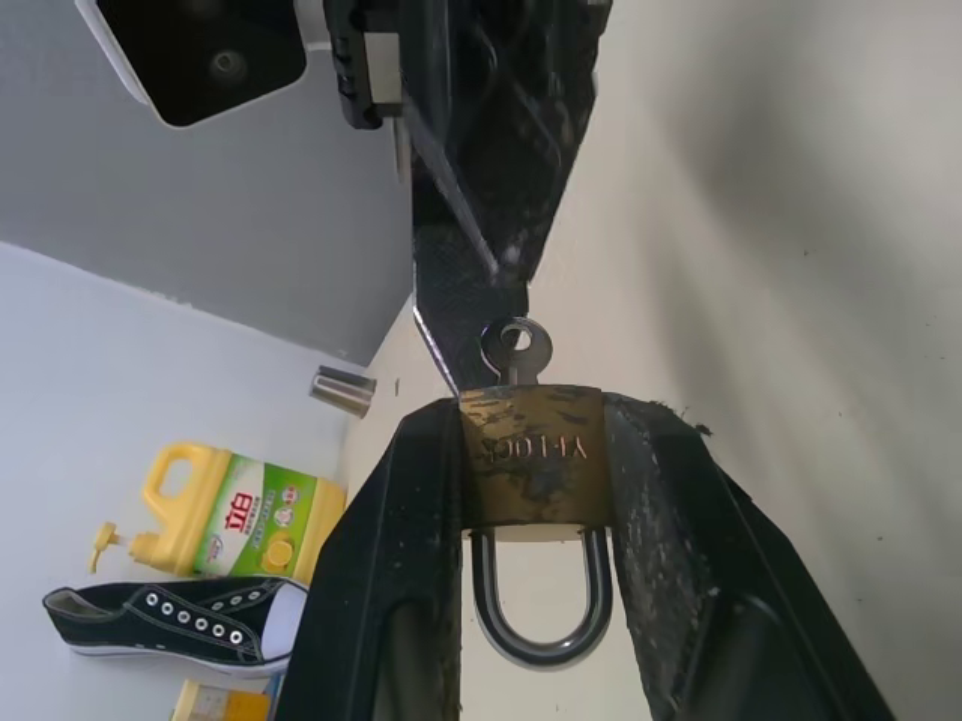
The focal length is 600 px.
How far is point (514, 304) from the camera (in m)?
0.12
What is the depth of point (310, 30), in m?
0.14
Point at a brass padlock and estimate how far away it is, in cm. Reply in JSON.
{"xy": [532, 436], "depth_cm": 8.9}
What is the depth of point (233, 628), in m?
0.63
